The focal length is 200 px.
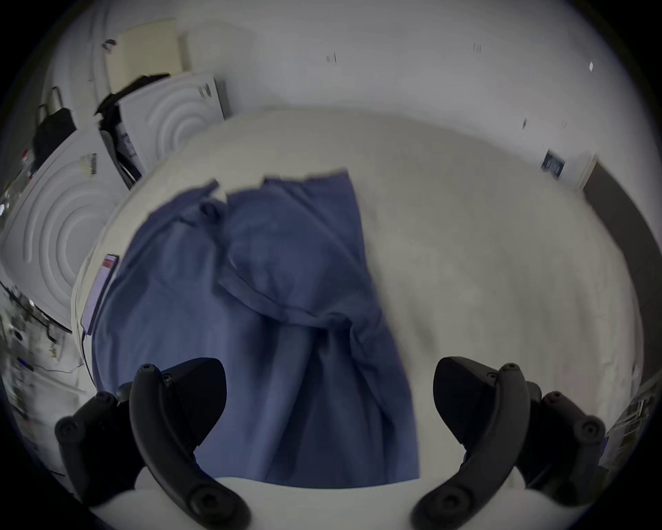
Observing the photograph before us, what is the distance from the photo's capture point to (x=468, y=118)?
1.162 ft

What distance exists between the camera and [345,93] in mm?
436

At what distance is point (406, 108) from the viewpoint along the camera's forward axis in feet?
1.297

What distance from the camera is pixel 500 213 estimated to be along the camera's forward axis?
0.184 meters

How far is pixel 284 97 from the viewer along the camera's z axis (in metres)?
0.499

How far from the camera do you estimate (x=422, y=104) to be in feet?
1.250

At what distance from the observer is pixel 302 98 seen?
480 mm
